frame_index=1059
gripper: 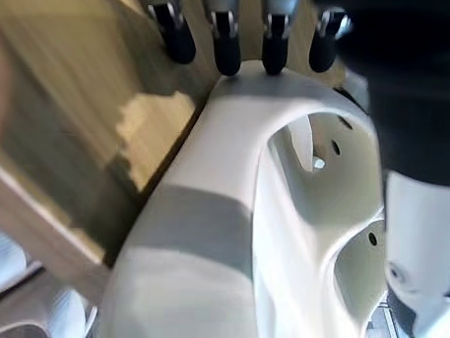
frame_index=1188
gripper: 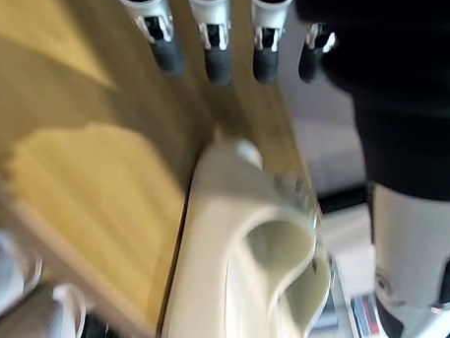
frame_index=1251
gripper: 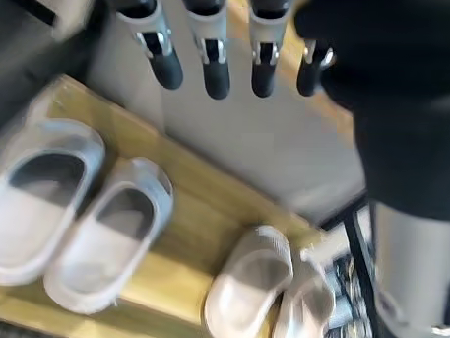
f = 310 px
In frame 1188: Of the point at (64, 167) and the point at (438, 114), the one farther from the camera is the point at (64, 167).
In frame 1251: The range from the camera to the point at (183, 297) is 17.5 inches.
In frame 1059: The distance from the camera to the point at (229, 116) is 5.2 inches.
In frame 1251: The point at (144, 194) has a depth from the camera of 17.8 inches.
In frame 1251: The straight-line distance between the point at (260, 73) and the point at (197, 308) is 15.1 inches.
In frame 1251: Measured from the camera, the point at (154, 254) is 18.4 inches away.
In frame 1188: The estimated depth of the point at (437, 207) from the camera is 3.2 inches.
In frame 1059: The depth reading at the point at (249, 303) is 2.8 inches.
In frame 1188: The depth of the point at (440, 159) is 2.8 inches.
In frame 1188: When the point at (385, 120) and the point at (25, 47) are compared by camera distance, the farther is the point at (25, 47).
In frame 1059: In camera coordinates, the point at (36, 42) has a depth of 3.8 inches.
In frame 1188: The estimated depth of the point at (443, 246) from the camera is 3.6 inches.
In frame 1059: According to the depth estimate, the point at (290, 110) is 5.4 inches from the camera.
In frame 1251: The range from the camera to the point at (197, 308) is 17.6 inches.
